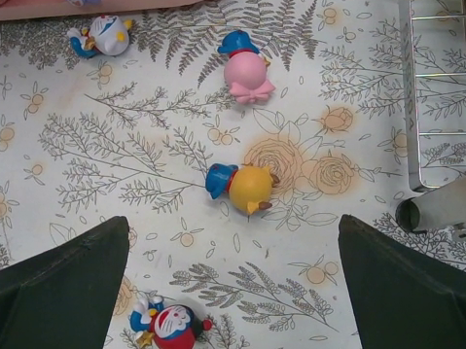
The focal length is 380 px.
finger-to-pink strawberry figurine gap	14cm
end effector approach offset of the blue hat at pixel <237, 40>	16cm
